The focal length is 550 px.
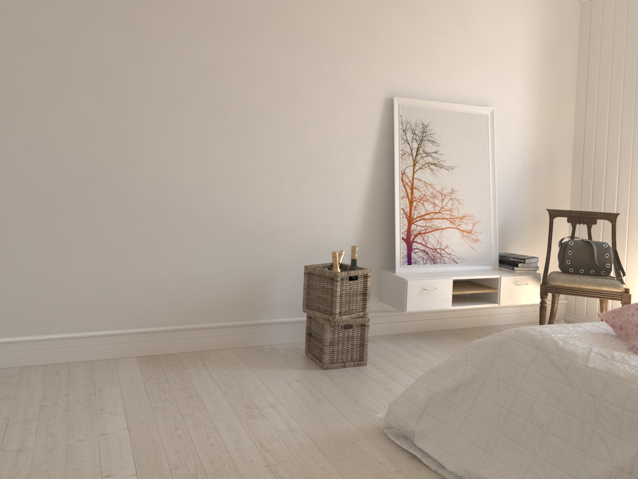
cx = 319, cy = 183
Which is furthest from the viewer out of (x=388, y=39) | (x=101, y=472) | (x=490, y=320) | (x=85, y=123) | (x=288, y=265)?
(x=490, y=320)

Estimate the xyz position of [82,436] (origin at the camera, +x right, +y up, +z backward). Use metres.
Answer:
(-0.92, -0.99, -2.15)

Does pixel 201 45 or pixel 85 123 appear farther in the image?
pixel 201 45

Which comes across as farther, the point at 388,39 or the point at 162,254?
the point at 388,39

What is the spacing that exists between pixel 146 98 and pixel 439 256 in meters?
2.13

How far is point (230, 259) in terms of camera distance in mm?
3286

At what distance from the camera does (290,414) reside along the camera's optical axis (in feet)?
7.97

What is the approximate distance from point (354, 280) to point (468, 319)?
1328 mm

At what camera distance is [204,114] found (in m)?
3.19

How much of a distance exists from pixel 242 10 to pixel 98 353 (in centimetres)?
211

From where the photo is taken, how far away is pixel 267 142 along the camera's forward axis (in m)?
3.35

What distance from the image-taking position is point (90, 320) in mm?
2984

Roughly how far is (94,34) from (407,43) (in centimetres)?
197

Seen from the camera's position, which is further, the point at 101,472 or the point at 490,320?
the point at 490,320

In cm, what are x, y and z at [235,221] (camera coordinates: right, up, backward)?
(-50, -23, -329)

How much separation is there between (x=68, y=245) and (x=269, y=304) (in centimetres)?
120

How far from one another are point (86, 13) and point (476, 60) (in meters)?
2.59

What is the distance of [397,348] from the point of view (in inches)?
135

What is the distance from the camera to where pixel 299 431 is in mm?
2274

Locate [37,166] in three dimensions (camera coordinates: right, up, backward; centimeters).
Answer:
(-146, 9, -286)

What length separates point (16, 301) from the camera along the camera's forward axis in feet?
9.32

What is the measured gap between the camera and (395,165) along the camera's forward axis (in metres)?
3.63

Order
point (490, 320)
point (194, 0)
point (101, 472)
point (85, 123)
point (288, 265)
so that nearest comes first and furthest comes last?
1. point (101, 472)
2. point (85, 123)
3. point (194, 0)
4. point (288, 265)
5. point (490, 320)
